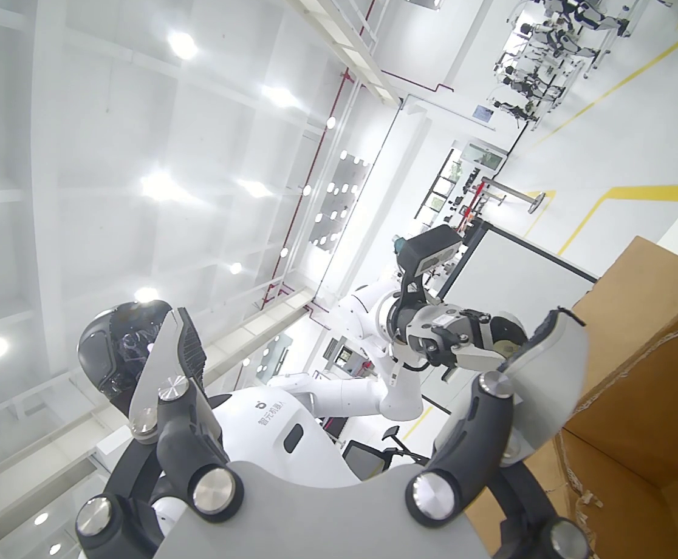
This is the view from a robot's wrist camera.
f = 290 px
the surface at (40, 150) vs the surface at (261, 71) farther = surface at (261, 71)
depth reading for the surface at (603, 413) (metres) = 0.29
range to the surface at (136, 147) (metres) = 2.69
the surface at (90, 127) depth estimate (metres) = 2.32
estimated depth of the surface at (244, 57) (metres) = 3.09
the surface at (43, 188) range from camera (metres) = 2.26
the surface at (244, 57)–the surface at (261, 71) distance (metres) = 0.29
